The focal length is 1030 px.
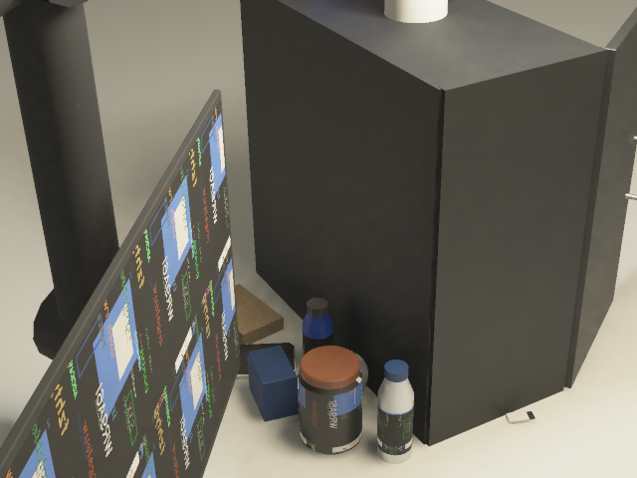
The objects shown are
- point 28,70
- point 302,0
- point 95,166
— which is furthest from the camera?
point 302,0

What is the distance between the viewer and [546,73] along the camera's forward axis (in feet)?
3.853

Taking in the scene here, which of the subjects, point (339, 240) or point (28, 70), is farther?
point (339, 240)

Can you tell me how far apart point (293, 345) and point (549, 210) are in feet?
1.537

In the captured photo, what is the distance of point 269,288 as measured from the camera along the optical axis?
170.6cm

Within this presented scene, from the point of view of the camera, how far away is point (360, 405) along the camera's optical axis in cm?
134.2

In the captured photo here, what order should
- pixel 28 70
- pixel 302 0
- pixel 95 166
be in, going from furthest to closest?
1. pixel 302 0
2. pixel 95 166
3. pixel 28 70

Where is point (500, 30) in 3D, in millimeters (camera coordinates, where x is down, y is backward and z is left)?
(-258, -1274, -225)

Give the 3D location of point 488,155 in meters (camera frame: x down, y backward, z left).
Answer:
(-0.096, -1.186, -0.195)

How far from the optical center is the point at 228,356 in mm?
1248

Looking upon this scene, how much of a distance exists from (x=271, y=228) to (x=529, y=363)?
1.550 ft

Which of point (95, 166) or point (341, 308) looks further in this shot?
point (341, 308)

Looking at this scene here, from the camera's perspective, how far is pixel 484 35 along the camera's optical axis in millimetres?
1260

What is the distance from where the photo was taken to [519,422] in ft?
4.599

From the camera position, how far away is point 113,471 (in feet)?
2.739

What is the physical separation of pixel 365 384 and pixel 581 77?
0.541 m

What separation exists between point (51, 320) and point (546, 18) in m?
2.005

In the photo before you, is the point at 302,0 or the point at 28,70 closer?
the point at 28,70

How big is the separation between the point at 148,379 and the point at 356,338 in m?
0.585

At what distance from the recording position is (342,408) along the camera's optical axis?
131.4 centimetres

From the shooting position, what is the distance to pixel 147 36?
9.200ft

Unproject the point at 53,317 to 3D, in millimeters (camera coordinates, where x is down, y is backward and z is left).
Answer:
(95, -1244, 323)

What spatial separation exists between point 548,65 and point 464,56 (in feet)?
0.320
